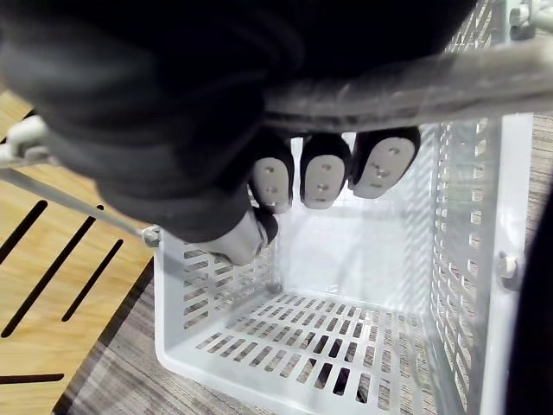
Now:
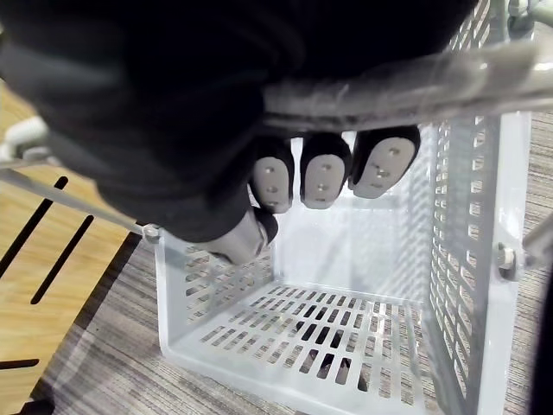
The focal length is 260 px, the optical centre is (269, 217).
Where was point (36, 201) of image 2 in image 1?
[74, 228]
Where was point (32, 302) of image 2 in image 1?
[63, 319]
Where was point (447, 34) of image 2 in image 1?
on the gripper
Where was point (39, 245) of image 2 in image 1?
[74, 266]
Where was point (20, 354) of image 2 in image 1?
[47, 368]
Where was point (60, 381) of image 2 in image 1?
[80, 397]
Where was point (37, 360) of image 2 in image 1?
[62, 375]
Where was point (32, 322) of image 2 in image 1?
[61, 338]
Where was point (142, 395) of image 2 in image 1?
out of view
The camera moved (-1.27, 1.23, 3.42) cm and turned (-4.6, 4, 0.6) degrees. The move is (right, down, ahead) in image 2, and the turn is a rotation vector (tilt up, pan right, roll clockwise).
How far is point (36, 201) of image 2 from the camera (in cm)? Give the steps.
In image 1: (74, 228)
Lens distortion: small
With the camera's turn undone = (74, 228) rotated by (4.6, -4, -0.6) degrees = (44, 209)
Shift in x = 44 - 36 = 8 px, too small to triangulate
Depth ≈ 45.6 cm
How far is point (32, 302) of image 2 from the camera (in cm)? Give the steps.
In image 1: (63, 319)
Lens distortion: small
With the camera's turn undone = (63, 319) rotated by (4.6, -4, -0.6) degrees = (39, 303)
Shift in x = 39 - 32 = 7 px, too small to triangulate
Depth ≈ 51.5 cm
